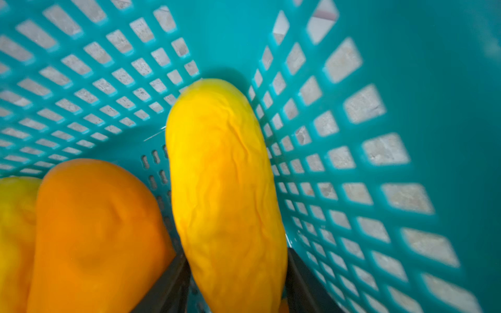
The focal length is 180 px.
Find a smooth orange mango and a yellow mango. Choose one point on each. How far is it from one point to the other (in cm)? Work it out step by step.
Smooth orange mango: pixel (91, 230), depth ≈ 8.4 cm
Yellow mango: pixel (225, 174), depth ≈ 7.6 cm
Offset in the image plane ≈ 6.9 cm
Depth offset = 8.4 − 7.6 = 0.8 cm
Total distance = √(offset in the image plane² + depth offset²) = √(6.9² + 0.8²) = 6.9 cm
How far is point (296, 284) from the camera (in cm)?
7.6
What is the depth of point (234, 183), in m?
0.08
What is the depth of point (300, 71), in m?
0.07
